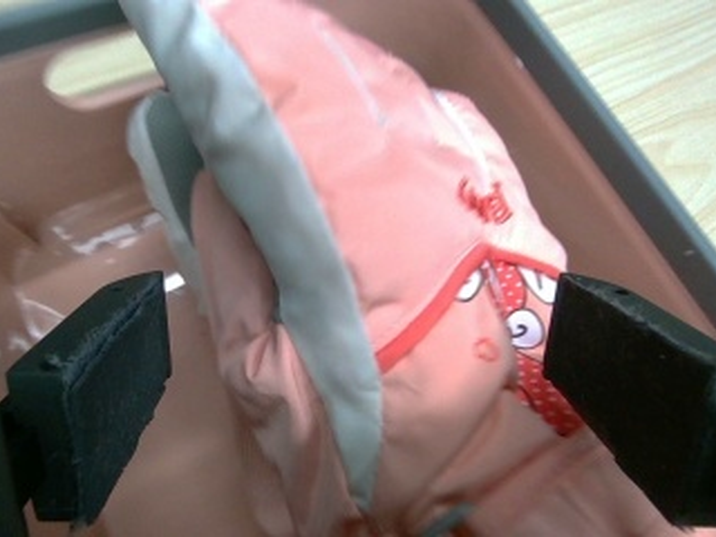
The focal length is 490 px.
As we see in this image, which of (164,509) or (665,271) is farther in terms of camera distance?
(164,509)

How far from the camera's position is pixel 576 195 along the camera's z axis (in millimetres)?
162

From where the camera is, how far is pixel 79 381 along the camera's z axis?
61 millimetres

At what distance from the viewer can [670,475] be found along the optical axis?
0.237 feet

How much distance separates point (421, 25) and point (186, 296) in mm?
137

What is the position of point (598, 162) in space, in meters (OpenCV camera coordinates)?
(0.072, -0.032, 0.153)

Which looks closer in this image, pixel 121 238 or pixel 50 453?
pixel 50 453

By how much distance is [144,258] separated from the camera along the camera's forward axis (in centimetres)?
19.2

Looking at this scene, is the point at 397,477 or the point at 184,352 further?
the point at 184,352

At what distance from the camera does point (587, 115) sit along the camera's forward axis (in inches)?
5.94

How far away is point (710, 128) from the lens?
0.279m

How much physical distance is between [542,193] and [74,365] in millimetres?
153

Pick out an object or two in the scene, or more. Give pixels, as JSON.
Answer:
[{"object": "pink glove", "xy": [379, 258]}]

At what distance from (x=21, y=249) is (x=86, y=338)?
143 mm

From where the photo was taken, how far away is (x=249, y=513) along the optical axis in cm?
17.6

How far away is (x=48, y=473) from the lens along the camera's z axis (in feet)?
0.199

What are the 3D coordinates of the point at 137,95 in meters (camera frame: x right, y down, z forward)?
(-0.073, -0.057, 0.154)

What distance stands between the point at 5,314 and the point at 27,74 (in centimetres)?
8.9
